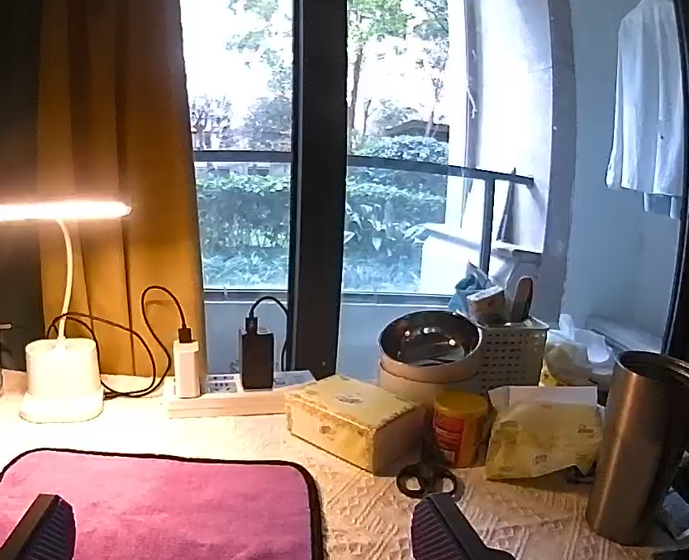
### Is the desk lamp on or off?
Switched on

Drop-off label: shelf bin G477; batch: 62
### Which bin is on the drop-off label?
The drop-off label says shelf bin G477.

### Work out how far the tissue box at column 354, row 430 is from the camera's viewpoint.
47.2 centimetres or so.

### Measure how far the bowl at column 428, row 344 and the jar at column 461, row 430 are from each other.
That's roughly 13.9 centimetres.

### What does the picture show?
A table by a window holds a lit lamp, a power strip with chargers, a pink mat, tissue packs, bowls and a metal tumbler.

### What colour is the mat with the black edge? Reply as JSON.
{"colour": "pink"}

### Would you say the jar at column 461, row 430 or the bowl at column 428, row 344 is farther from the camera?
The bowl, it's more distant.

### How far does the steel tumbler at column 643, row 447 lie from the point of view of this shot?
About 34.5 centimetres.

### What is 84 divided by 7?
84 divided by 7 is 12.

